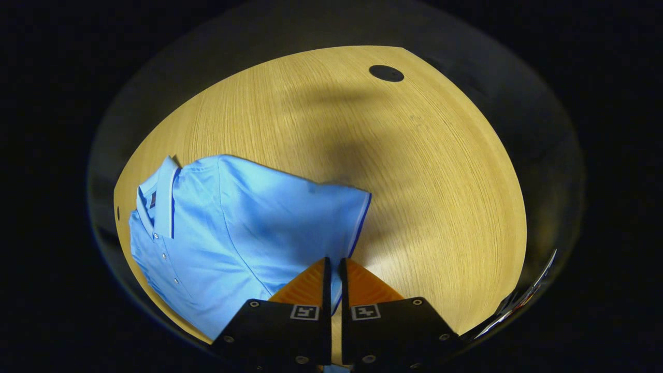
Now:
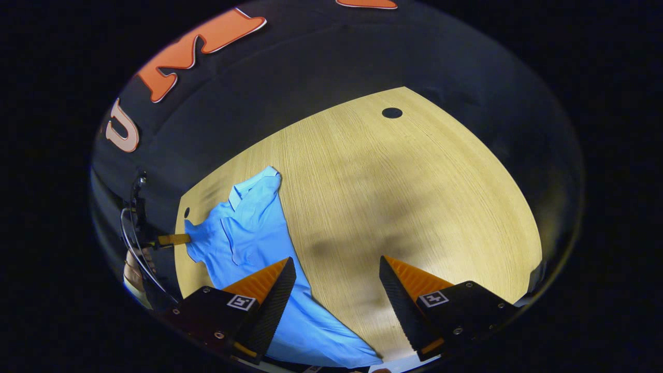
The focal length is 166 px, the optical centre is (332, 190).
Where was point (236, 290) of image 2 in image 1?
on the gripper
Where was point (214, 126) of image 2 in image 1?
out of view
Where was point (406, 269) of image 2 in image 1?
on the gripper
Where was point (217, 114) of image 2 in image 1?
out of view
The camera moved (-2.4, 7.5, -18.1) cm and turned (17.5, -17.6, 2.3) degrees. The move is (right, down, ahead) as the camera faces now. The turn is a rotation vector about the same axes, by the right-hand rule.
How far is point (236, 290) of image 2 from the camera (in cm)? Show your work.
In image 1: it moves with the camera, so can't triangulate
Depth ≈ 7.8 cm
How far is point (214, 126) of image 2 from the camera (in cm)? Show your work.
In image 1: out of view, so can't triangulate
Depth ≈ 34.9 cm
